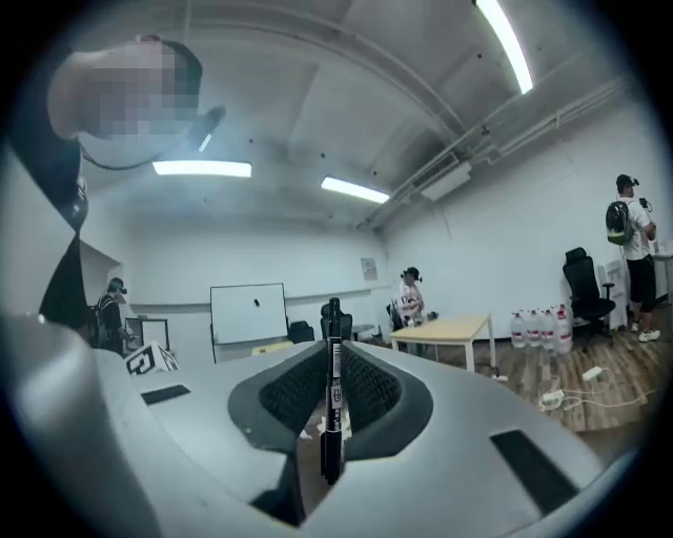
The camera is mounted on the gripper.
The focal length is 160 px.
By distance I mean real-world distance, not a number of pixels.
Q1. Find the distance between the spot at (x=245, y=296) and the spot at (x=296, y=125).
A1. Approximately 2.69 m

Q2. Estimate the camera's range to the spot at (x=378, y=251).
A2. Approximately 4.39 m

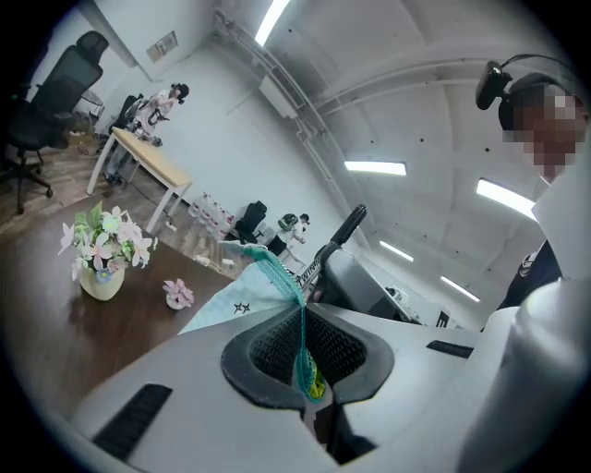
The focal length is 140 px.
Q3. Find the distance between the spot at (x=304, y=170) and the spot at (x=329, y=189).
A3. Approximately 1.06 m

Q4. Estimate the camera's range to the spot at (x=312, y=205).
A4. Approximately 4.13 m

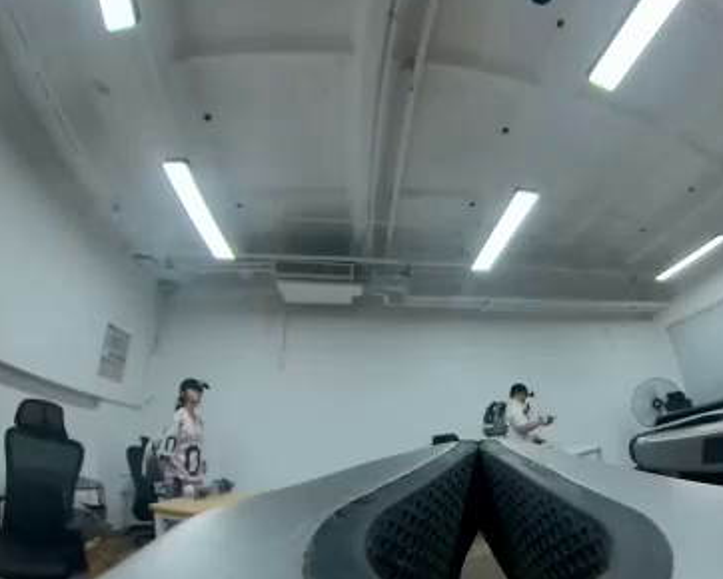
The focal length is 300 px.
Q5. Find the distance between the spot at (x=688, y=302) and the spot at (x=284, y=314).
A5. Approximately 7.05 m

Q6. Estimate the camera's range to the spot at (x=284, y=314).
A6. Approximately 4.36 m

